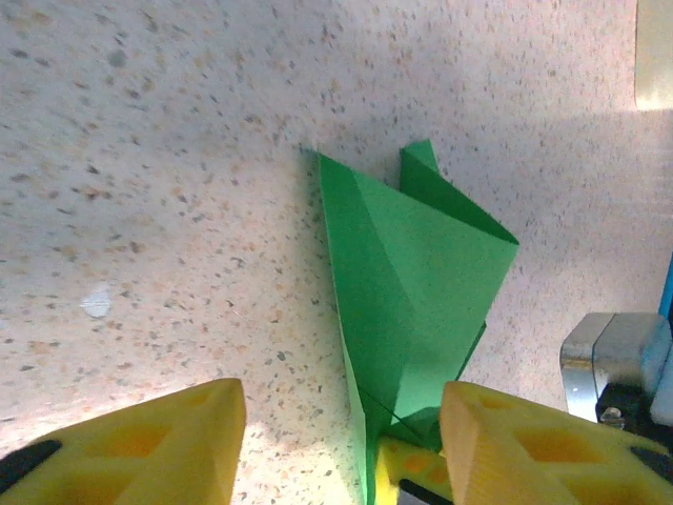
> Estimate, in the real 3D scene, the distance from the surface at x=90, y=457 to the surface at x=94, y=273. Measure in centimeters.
7.4
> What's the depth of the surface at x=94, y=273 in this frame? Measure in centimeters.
12.1
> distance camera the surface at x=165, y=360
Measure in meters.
0.139
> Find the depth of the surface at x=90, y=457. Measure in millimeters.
61
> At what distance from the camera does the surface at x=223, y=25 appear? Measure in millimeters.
131
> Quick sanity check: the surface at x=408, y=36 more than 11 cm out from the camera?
Yes
